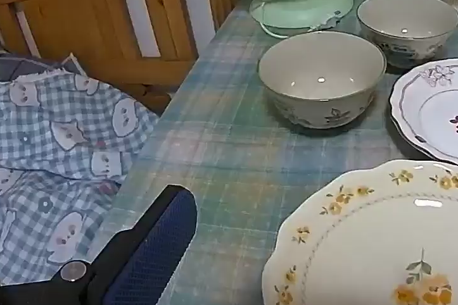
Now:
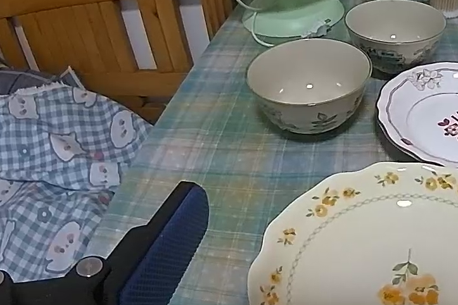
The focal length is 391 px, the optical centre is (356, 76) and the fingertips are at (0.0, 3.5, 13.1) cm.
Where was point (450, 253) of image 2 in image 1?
out of view
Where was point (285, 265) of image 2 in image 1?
[299, 264]
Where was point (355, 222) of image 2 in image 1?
[368, 220]
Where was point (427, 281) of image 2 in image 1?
[441, 281]
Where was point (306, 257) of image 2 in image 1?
[319, 256]
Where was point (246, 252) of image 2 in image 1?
[256, 250]
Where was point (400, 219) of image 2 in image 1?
[414, 218]
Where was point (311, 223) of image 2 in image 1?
[325, 221]
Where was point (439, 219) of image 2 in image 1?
[453, 218]
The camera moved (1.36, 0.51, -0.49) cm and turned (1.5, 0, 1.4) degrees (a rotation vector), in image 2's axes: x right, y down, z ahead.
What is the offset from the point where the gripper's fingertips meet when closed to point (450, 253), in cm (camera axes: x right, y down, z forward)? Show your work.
Same point in image 1: out of view, so can't triangulate
Depth by eye ≈ 26.9 cm
Right of the camera ≈ 7.1 cm
Down from the camera ≈ 13.5 cm
From the fingertips = (right, down, depth) − fingertips = (7.1, 13.5, 26.9) − (0.0, 3.5, 13.1) = (7.1, 10.0, 13.8) cm
Between the fingers? no
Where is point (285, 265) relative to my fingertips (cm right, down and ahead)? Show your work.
Same point in image 1: (299, 264)
Lens distortion: too large to triangulate
Depth by eye ≈ 25.0 cm
Right of the camera ≈ -5.1 cm
Down from the camera ≈ 13.4 cm
From the fingertips = (right, down, depth) − fingertips = (-5.1, 13.4, 25.0) − (0.0, 3.5, 13.1) = (-5.1, 9.9, 11.9) cm
Between the fingers? no
